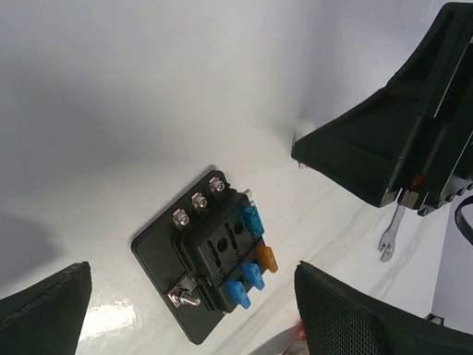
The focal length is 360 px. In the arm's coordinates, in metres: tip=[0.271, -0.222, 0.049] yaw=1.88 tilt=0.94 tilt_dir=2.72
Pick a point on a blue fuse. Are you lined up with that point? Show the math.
Blue fuse: at (236, 288)
Spot straight below the gripper: (125, 247)
Gap right in the image ≈ 0.050 m
Gap up in the image ≈ -0.028 m
Image right, in the arm's axes = (cos(yaw), sin(yaw)) = (cos(1.88), sin(1.88)) = (-0.304, 0.953)
Image up, in the arm's axes = (-sin(yaw), cos(yaw)) = (-0.953, -0.304)
Move = gap right × image right + gap up × image up = 0.050 × (-0.304, 0.953) + (-0.028) × (-0.953, -0.304) = (0.011, 0.056) m
New position = tip + move = (0.271, -0.222) + (0.011, 0.056) = (0.282, -0.166) m
Length of the move = √(0.011² + 0.056²) = 0.057 m
Lined up (within 0.02 m)? 0.057 ≥ 0.02, so no
